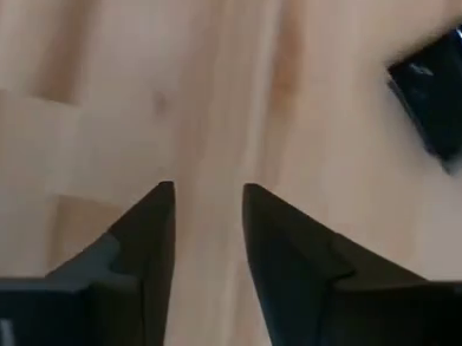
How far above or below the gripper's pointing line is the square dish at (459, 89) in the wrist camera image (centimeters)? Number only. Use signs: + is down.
-1.1

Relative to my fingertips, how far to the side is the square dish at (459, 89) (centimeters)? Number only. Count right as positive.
13.6

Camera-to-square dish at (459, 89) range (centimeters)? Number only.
19.8

